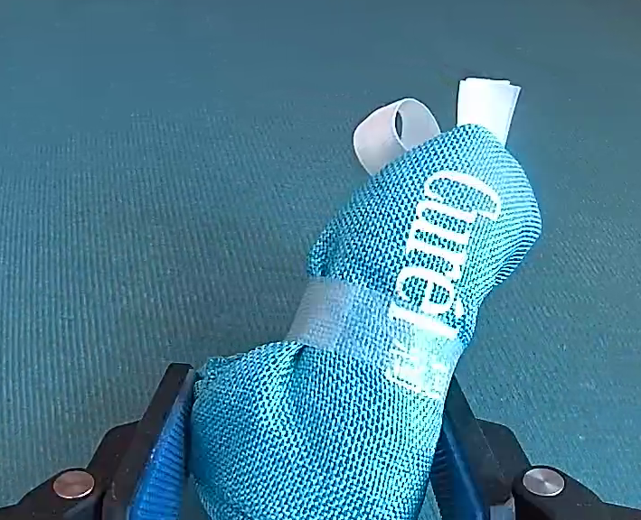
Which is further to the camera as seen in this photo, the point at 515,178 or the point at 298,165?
the point at 298,165

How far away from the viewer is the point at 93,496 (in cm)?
7.7

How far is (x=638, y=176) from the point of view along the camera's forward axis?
8.60 inches

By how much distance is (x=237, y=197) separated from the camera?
0.200m

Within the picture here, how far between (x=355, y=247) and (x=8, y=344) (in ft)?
0.409

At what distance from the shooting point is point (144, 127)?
22.2 cm

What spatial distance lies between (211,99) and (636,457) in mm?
217

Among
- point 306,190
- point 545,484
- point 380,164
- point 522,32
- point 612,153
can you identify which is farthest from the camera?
point 522,32

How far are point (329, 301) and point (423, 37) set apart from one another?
0.224 meters

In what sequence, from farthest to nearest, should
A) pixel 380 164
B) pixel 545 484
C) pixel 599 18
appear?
pixel 599 18 → pixel 380 164 → pixel 545 484

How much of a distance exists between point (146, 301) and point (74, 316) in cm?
2.5

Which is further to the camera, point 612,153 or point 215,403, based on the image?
point 612,153

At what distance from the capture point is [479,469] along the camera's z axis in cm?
8.3

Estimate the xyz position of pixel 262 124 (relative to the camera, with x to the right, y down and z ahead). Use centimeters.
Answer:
(-2.4, -5.6, 22.5)

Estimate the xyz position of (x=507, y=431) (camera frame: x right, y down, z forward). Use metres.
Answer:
(0.033, 0.031, 0.092)

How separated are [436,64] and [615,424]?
0.188m

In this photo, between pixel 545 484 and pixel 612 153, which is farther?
pixel 612 153

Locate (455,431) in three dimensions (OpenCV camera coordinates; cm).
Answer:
(2.4, 3.1, 9.4)

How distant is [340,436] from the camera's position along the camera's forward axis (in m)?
0.087

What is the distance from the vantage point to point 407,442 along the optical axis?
8.7 centimetres

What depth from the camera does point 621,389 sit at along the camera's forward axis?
0.157 metres

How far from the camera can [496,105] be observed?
0.111 meters

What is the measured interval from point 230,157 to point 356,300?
0.435 feet
